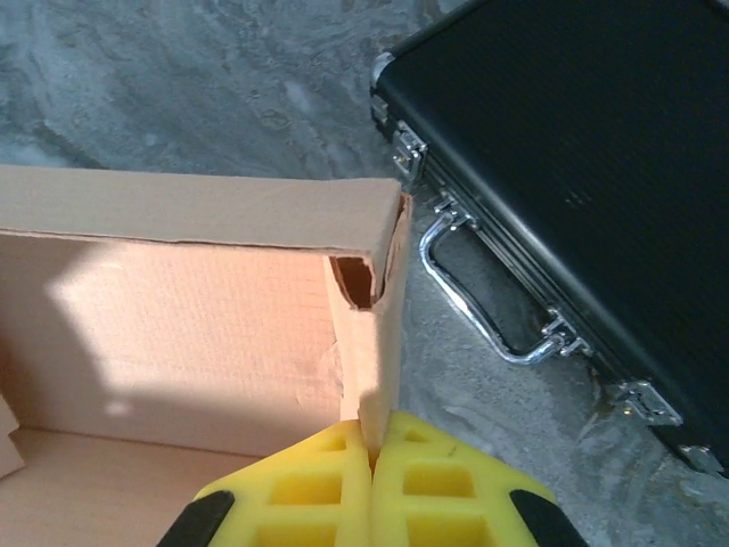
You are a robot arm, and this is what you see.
the case at pixel x=592, y=148 z-depth = 0.244m
the point at x=111, y=58 depth value = 0.352m
camera range to the point at x=507, y=272 = 0.290m
nearer of the point at x=691, y=146 and the point at x=170, y=197 = the point at x=170, y=197
